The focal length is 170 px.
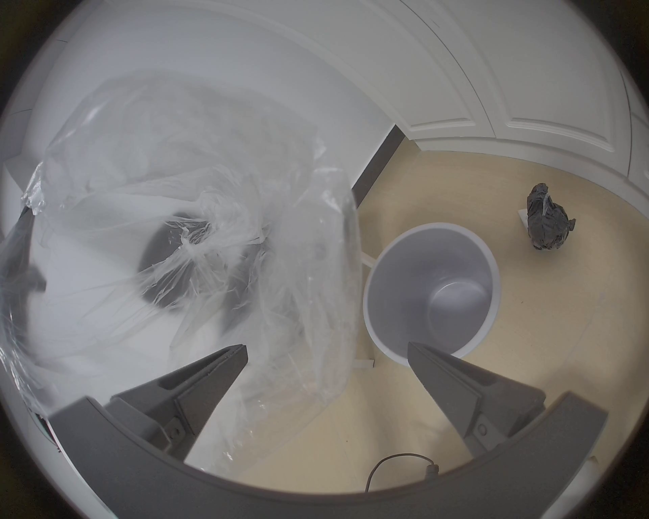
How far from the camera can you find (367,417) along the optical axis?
0.417 metres

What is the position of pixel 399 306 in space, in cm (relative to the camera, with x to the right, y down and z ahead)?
(17.1, 10.6, 37.3)

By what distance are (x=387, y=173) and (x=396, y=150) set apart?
0.573 ft

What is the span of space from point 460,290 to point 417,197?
1.324 feet

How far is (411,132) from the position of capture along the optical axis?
0.573 metres

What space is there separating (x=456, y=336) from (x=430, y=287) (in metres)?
0.142

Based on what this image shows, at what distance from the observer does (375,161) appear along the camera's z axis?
833 millimetres

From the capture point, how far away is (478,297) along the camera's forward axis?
32.4 cm

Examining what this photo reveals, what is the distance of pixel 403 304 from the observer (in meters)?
0.383

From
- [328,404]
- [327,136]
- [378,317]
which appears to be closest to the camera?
[378,317]

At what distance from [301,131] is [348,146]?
0.797 feet

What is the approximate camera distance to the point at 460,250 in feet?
0.831

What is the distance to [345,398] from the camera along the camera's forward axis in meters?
0.516

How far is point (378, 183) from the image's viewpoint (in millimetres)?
864

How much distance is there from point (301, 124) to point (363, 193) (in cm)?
47.2

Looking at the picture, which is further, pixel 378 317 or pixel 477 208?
pixel 477 208

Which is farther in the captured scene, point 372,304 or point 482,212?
point 482,212

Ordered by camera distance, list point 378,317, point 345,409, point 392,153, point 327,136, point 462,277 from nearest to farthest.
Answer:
point 378,317
point 462,277
point 345,409
point 327,136
point 392,153

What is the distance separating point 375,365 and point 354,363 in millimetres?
93

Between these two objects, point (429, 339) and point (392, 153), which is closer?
point (429, 339)

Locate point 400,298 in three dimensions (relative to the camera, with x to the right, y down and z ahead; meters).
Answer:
(0.177, 0.087, 0.378)

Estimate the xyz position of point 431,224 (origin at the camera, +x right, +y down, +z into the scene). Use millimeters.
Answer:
(180, -60, 261)

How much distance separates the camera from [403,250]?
0.326 meters
